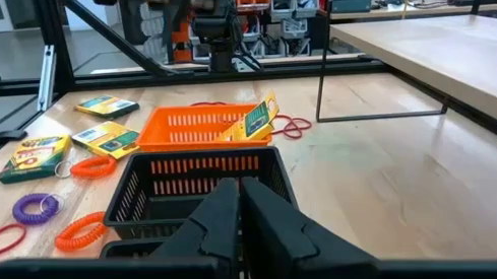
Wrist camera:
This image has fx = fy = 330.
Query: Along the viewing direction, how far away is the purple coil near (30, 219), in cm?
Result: 34.9 centimeters, roughly.
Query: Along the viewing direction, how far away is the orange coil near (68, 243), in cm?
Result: 30.9 centimeters, roughly.
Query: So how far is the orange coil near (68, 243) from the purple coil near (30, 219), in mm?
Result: Roughly 71 millimeters in a straight line.
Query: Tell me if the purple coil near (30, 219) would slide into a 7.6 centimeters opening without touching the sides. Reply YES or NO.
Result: YES
